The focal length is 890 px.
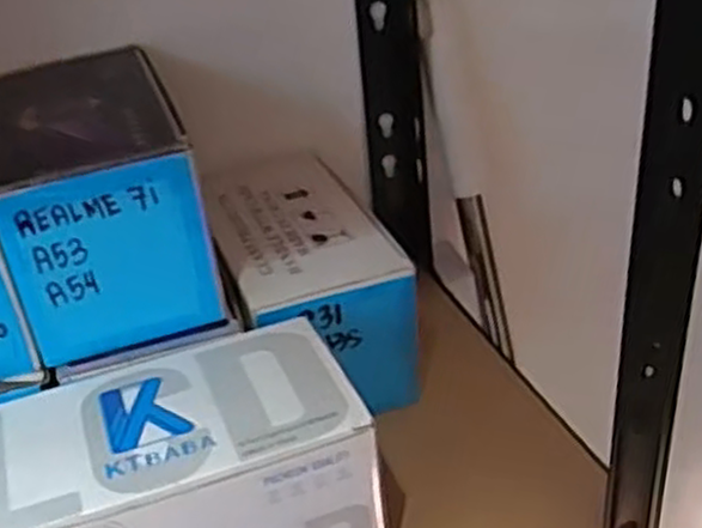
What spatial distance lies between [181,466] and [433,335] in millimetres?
253

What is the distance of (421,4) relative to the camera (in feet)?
1.925

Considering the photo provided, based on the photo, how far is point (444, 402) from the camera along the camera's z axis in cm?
52.9

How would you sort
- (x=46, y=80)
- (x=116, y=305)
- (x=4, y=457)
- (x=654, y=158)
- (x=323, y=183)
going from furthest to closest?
(x=323, y=183) → (x=46, y=80) → (x=116, y=305) → (x=4, y=457) → (x=654, y=158)

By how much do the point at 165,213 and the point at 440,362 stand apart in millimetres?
219

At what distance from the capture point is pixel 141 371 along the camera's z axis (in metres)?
0.427

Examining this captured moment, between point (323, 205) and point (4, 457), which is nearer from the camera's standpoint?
point (4, 457)

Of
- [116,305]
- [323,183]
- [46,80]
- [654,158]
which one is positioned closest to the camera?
[654,158]

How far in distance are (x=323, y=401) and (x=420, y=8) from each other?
30.0 centimetres

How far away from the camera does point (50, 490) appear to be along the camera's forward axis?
14.16 inches

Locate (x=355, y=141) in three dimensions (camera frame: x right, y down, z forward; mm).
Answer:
(2, -84, 633)

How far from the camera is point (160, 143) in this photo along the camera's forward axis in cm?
41.6

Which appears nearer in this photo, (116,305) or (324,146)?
(116,305)

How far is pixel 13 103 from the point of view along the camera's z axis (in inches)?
19.21

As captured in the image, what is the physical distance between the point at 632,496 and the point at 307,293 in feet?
0.624

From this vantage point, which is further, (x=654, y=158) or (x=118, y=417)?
(x=118, y=417)

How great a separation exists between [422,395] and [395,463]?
6.0cm

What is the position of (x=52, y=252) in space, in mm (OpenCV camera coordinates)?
(-139, -6, 410)

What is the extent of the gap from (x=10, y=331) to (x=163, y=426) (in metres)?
0.094

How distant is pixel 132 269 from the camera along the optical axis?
428 millimetres

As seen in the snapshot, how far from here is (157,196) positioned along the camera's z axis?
41.5cm

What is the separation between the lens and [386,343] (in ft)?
1.653

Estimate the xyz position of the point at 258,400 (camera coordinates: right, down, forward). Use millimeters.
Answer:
(-42, 62, 399)
